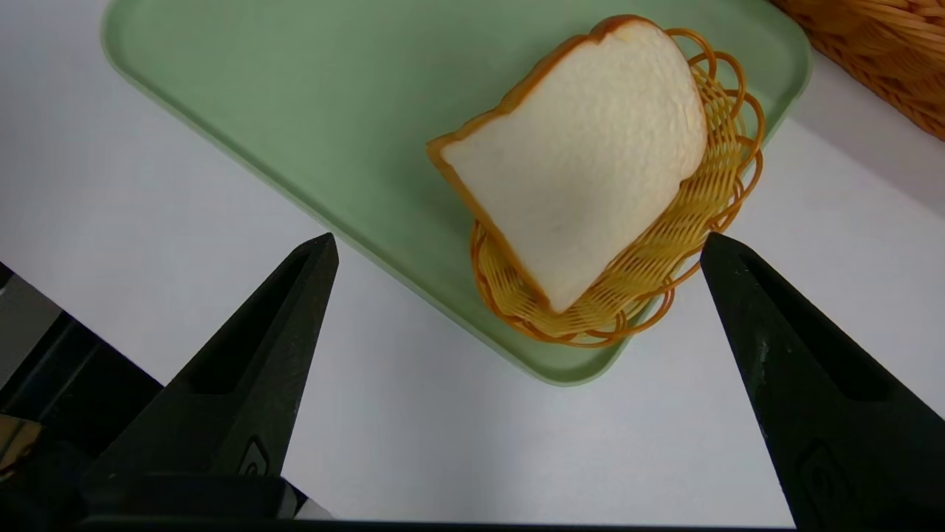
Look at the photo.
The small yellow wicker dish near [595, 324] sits 24.7 centimetres from the camera.
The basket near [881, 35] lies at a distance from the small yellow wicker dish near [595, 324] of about 20.6 centimetres.
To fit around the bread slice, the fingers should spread 13.0 centimetres.
